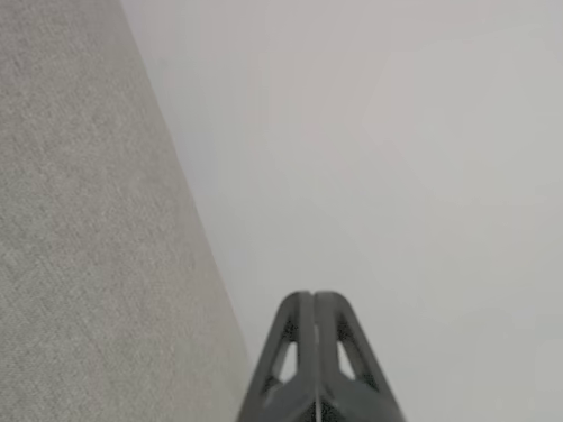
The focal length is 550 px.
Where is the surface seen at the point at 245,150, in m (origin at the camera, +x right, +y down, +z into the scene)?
(-0.041, -0.069, 0.629)

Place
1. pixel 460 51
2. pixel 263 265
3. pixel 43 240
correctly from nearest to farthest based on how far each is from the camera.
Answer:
pixel 43 240
pixel 460 51
pixel 263 265

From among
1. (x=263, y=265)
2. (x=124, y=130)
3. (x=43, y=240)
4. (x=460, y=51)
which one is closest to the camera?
(x=43, y=240)

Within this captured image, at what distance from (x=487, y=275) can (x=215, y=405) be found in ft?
1.32

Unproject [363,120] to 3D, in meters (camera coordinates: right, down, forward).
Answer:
(0.086, -0.098, 0.587)

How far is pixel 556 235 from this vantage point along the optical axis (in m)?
0.61

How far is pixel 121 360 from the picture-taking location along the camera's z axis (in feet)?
0.93

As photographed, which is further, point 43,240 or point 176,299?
point 176,299

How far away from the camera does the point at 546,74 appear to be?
0.53m

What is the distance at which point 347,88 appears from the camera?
573mm

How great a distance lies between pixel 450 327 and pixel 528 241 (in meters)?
0.16

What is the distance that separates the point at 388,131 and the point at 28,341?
44.3cm

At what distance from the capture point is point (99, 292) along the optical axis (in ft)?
0.91

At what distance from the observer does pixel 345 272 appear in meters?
0.69

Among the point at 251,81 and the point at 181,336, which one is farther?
the point at 251,81

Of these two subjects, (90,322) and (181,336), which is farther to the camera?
(181,336)

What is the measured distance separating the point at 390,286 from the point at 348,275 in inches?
2.13

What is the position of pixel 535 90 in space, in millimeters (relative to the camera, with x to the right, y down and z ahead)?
(251, -121, 538)

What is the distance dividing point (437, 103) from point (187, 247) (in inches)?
12.20

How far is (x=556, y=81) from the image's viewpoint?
1.738 ft

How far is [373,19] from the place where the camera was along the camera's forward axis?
53.3 cm

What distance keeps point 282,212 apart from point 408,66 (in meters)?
0.22

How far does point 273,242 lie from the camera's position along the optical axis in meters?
0.69
